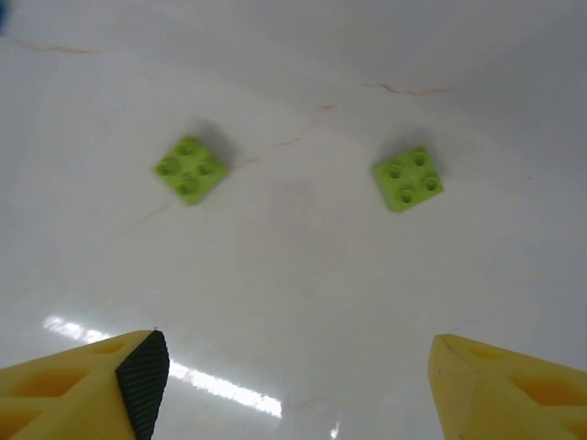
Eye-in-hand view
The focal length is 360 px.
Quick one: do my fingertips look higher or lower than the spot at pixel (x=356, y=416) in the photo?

higher

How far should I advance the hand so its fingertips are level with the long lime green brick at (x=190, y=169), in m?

0.13 meters

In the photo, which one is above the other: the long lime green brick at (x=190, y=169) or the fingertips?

the long lime green brick at (x=190, y=169)

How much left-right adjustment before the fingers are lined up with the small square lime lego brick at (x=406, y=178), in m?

0.07 meters right

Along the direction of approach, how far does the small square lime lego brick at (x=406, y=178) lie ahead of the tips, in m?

0.13 meters

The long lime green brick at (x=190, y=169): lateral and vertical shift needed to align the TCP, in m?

0.06 meters left; 0.00 meters up

